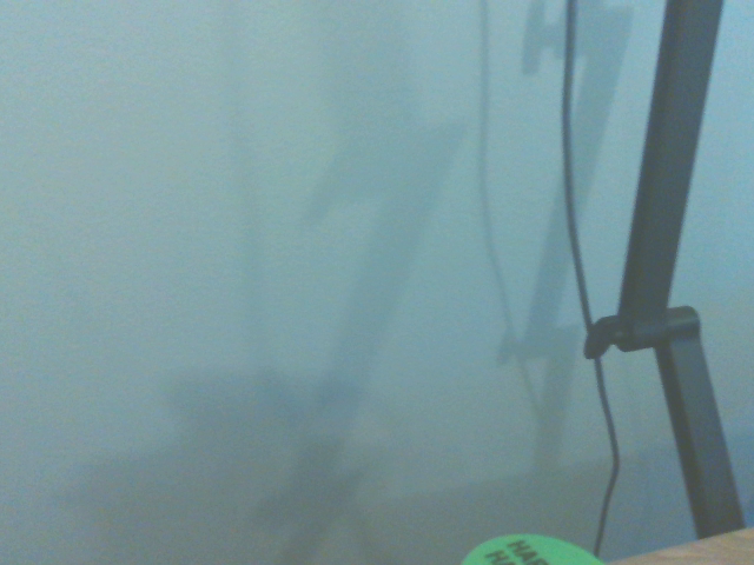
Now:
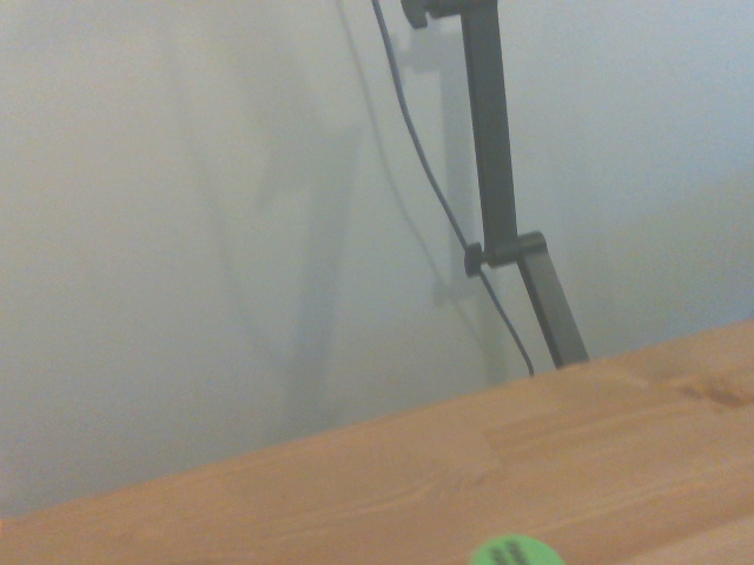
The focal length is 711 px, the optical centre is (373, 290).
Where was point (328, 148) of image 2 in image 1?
[413, 149]
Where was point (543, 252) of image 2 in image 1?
[694, 337]
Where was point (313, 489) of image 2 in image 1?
out of view
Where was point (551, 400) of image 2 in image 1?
out of view
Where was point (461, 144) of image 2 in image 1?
[582, 167]
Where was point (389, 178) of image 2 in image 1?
[482, 198]
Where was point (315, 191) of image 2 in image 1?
[384, 202]
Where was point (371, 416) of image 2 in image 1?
[391, 480]
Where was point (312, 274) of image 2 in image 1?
[358, 306]
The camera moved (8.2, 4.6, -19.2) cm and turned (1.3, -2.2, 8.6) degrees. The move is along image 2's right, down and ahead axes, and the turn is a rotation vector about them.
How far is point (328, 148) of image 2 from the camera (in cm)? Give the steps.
Same point in image 1: (413, 149)
Lens distortion: small
Without the rotation = (413, 149) rotated by (-1.3, 2.2, -8.6) degrees = (420, 159)
Shift in x = 420 - 328 = 92 px
Pixels from centre = 420 - 373 = 47 px
Depth = (focal length · move right - pixels from centre · move ahead) / shift = (711 · 8.2 - 47 · (-19.2)) / 92 = (5830.2 - (-902.4)) / 92 = 6732.6 / 92 = 73.2 cm
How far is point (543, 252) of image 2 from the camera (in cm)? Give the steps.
Same point in image 1: (694, 337)
Lens distortion: small
Without the rotation = (694, 337) rotated by (-1.3, 2.2, -8.6) degrees = (732, 303)
Shift in x = 732 - 543 = 189 px
Pixels from centre = 732 - 373 = 359 px
Depth = (focal length · move right - pixels from centre · move ahead) / shift = (711 · 8.2 - 359 · (-19.2)) / 189 = (5830.2 - (-6892.8)) / 189 = 12723 / 189 = 67.3 cm
